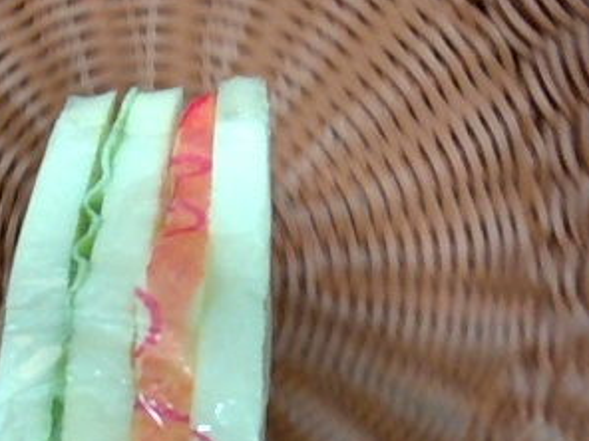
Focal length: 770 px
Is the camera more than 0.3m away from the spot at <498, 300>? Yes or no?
no
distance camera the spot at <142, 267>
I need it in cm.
roughly 14.8cm
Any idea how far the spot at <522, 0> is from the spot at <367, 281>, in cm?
roughly 8.3cm
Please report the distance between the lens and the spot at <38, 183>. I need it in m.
roughly 0.164m
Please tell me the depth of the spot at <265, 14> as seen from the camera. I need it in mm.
roughly 221mm
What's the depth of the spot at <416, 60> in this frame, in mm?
roughly 225mm
